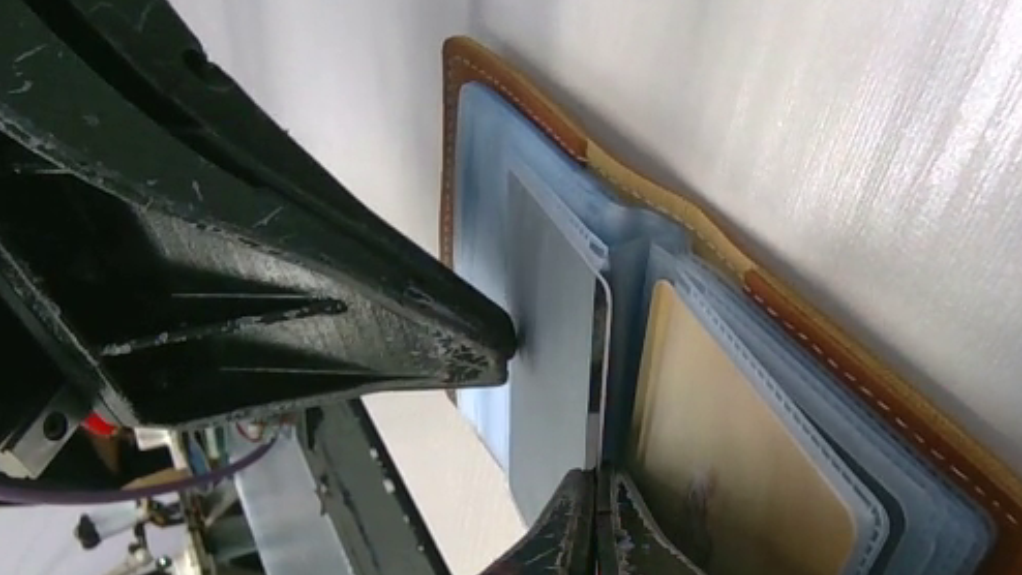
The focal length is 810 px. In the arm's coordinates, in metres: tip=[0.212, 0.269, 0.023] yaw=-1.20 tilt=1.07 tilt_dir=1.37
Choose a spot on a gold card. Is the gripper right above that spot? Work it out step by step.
Gold card: at (731, 487)
Going straight down, the gripper lands at: (659, 465)
Gap right in the picture ≈ 0.034 m
Gap up in the picture ≈ 0.015 m (measured in the arm's xy plane; from this camera angle, the point appears below the landing spot)
Picture right, in the arm's axes = (cos(yaw), sin(yaw)) = (cos(-1.20), sin(-1.20)) = (0.362, -0.932)
Picture up, in the arm's axes = (-sin(yaw), cos(yaw)) = (0.932, 0.362)
Move = gap right × picture right + gap up × picture up = 0.034 × (0.362, -0.932) + 0.015 × (0.932, 0.362) = (0.026, -0.026) m
Target = tip + move = (0.212, 0.269) + (0.026, -0.026) = (0.238, 0.243) m
Length of the move = √(0.026² + (-0.026)²) = 0.037 m
Lined up (within 0.02 m)? 0.037 ≥ 0.02, so no
